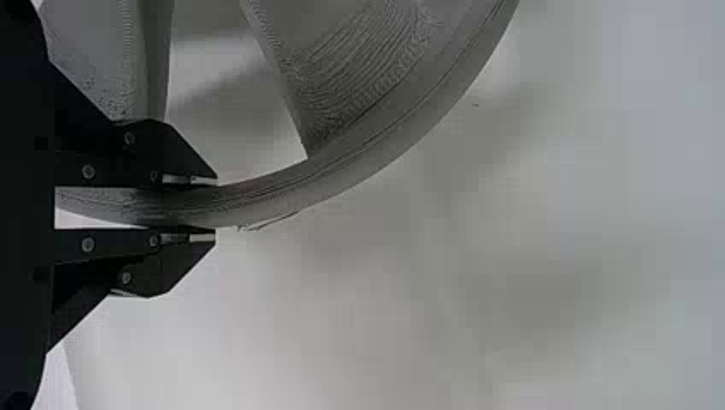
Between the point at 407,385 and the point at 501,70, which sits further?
the point at 501,70

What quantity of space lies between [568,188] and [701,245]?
9.1 cm

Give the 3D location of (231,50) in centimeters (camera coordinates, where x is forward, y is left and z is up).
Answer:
(24.6, 8.9, 10.6)

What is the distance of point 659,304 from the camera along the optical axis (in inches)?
9.02

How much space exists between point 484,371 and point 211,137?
0.230 m

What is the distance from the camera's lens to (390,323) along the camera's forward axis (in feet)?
0.751

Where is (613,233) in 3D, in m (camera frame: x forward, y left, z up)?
(0.234, -0.159, -0.016)

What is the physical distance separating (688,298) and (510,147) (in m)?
0.145

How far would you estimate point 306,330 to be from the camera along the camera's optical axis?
22.9 centimetres

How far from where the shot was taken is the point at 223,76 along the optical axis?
24.7cm

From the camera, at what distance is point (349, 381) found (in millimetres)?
225

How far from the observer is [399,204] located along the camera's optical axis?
0.782 feet

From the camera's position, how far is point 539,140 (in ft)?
0.794

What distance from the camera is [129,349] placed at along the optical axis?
0.229 meters

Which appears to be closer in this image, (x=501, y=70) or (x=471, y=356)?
(x=471, y=356)

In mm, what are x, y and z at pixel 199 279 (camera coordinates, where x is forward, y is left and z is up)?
(234, 105, -45)

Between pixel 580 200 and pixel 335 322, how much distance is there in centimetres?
17.5

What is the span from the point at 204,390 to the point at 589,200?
27.1 centimetres

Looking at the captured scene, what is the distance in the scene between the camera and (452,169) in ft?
0.789

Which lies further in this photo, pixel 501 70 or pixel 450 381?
pixel 501 70

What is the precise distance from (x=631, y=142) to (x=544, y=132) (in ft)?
0.190
